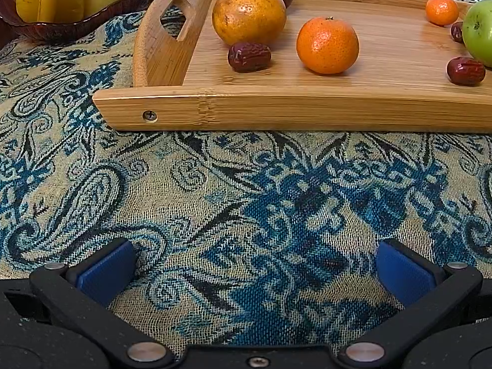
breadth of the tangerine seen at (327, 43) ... 4 centimeters
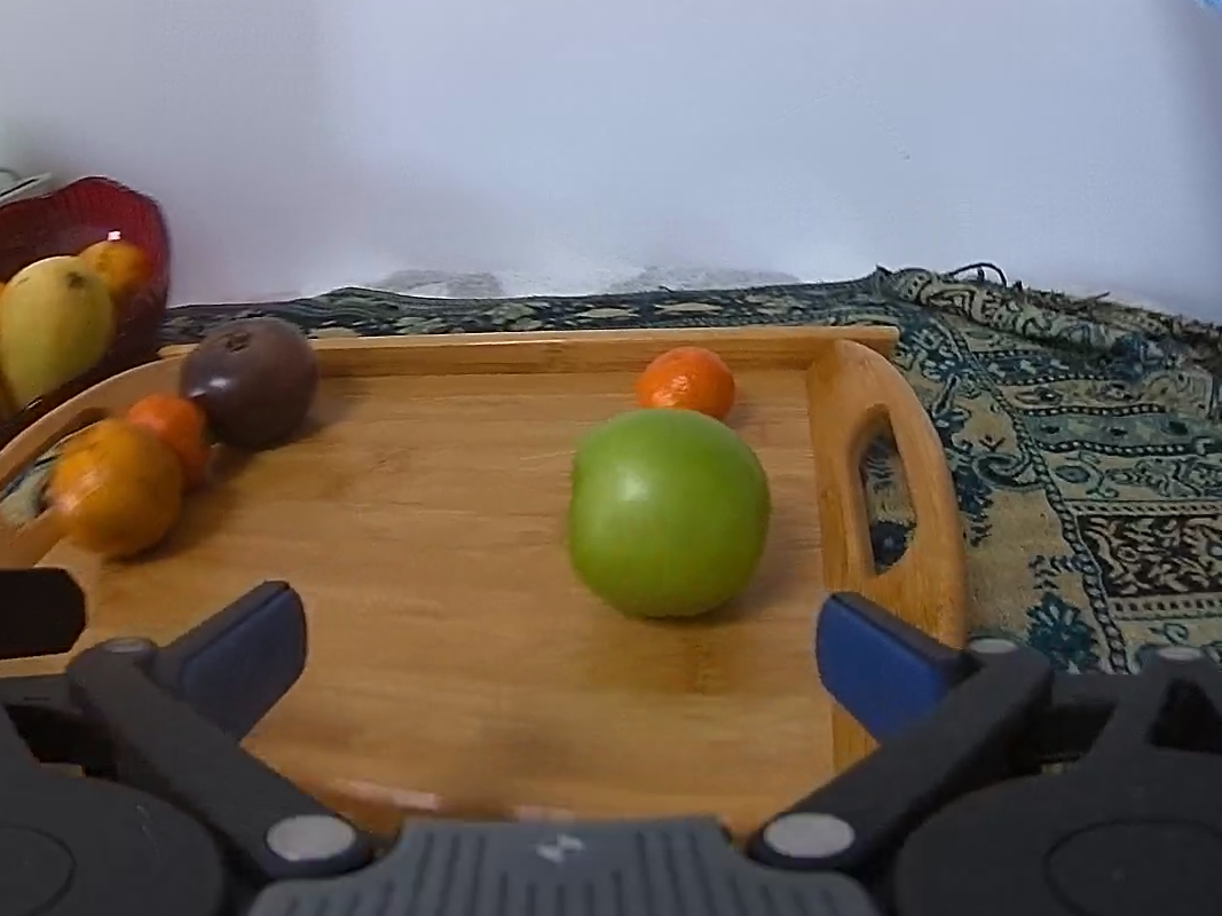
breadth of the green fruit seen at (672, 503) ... 5 centimeters
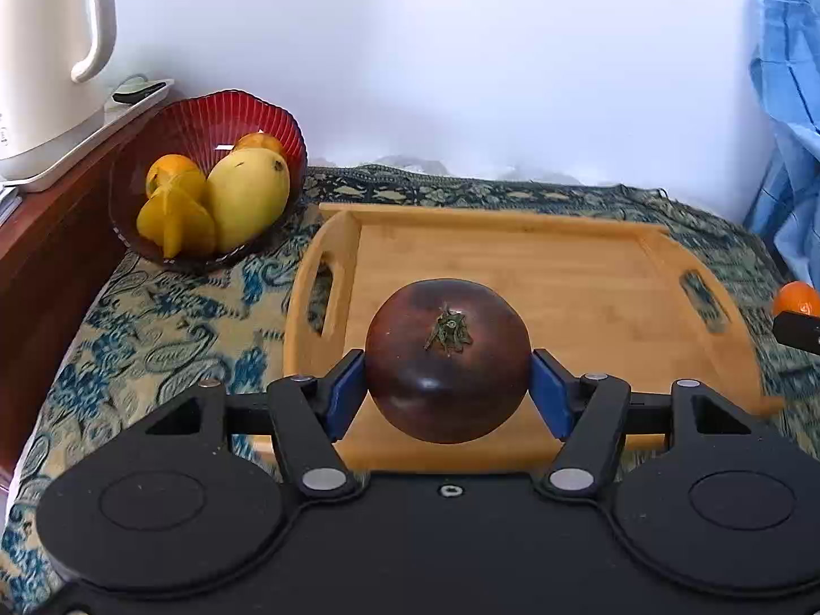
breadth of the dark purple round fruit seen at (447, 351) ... 6 centimeters
